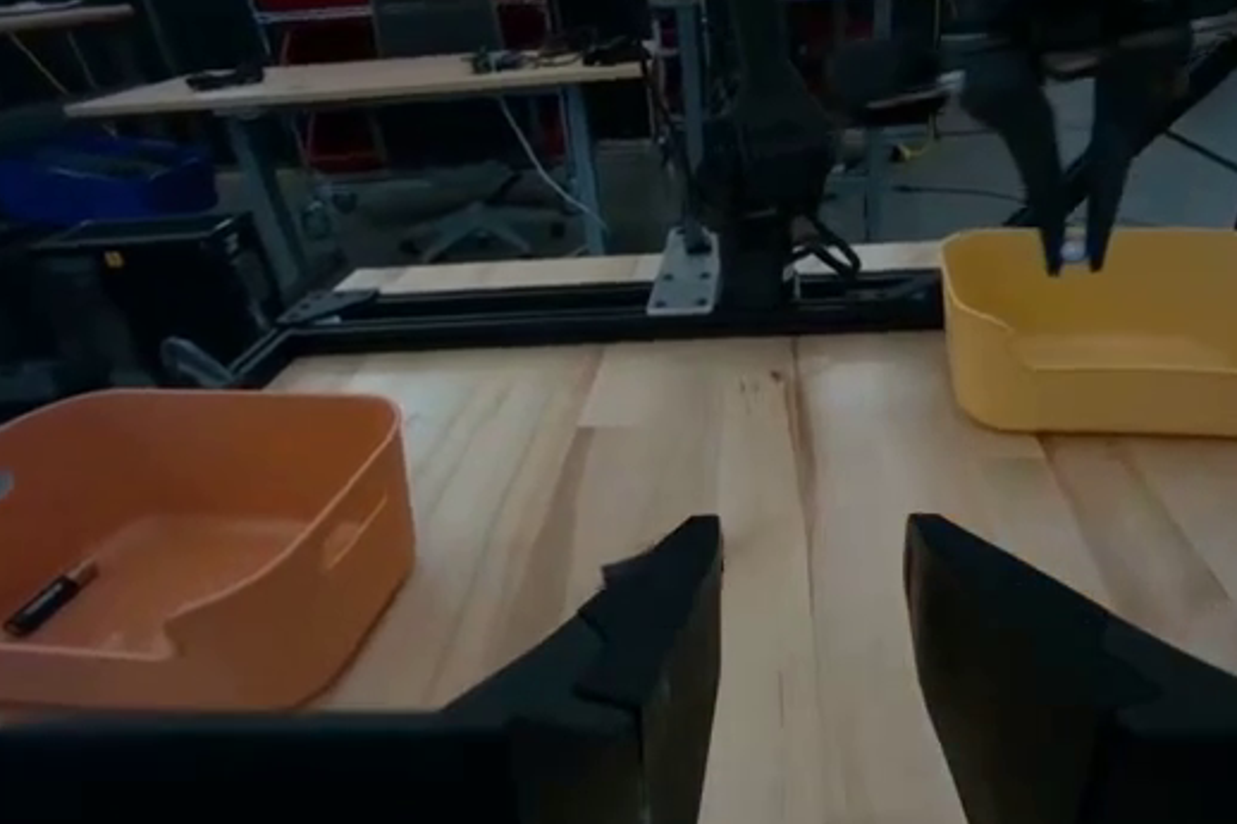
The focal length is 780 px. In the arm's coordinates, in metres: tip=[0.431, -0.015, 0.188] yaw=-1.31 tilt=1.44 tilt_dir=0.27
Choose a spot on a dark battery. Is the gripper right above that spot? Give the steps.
Dark battery: at (44, 603)
Where the gripper would land: below the picture
Error right in the picture ≈ -0.349 m
Error up in the picture ≈ 0.190 m
Picture right, in the arm's axes = (cos(yaw), sin(yaw)) = (cos(-1.31), sin(-1.31)) = (0.258, -0.966)
Picture up, in the arm's axes = (-sin(yaw), cos(yaw)) = (0.966, 0.258)
Move = error right · picture right + error up · picture up = -0.349 · (0.258, -0.966) + 0.190 · (0.966, 0.258) = (0.093, 0.386) m
Goal = tip + move = (0.431, -0.015) + (0.093, 0.386) = (0.524, 0.371) m
Length of the move = √(0.093² + 0.386²) = 0.397 m
Lined up (within 0.02 m)? 0.397 ≥ 0.02, so no
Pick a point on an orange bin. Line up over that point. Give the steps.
Orange bin: at (185, 540)
Where the gripper would land: below the picture
Error right in the picture ≈ -0.315 m
Error up in the picture ≈ 0.242 m
Picture right, in the arm's axes = (cos(yaw), sin(yaw)) = (cos(-1.31), sin(-1.31)) = (0.258, -0.966)
Picture up, in the arm's axes = (-sin(yaw), cos(yaw)) = (0.966, 0.258)
Move = error right · picture right + error up · picture up = -0.315 · (0.258, -0.966) + 0.242 · (0.966, 0.258) = (0.153, 0.367) m
Goal = tip + move = (0.431, -0.015) + (0.153, 0.367) = (0.584, 0.352) m
Length of the move = √(0.153² + 0.367²) = 0.398 m
Lined up before the move (within 0.02 m)? 0.398 ≥ 0.02, so no
